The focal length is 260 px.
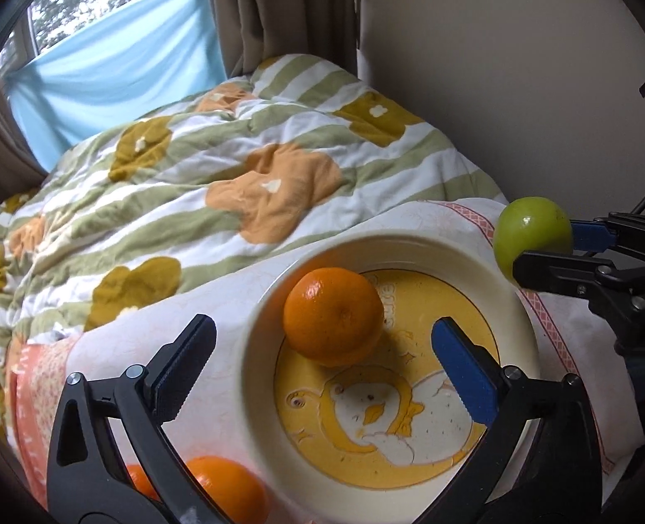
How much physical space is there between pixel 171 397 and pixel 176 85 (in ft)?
4.300

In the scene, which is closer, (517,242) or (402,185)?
(517,242)

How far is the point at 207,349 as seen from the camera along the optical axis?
9.9cm

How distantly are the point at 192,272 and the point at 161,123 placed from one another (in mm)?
497

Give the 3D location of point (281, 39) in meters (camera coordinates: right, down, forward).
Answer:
(-0.156, -0.819, 0.670)

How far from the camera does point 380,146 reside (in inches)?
21.57

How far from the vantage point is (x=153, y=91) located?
0.792 m

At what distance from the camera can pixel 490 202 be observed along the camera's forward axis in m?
0.246

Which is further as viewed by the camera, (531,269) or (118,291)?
(118,291)

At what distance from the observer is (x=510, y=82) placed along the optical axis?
0.410 metres

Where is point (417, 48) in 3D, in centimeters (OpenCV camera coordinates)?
(33.7, -74.3, 61.8)

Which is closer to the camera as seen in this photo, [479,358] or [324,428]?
[479,358]

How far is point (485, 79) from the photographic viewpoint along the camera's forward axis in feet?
1.563

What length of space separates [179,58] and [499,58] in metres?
1.249

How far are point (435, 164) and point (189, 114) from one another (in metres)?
0.643

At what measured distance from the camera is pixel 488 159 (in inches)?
24.85

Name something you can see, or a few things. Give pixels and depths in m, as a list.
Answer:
- bowl (260, 322): 0.146 m
- orange (333, 316): 0.128 m

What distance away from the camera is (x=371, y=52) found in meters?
0.814
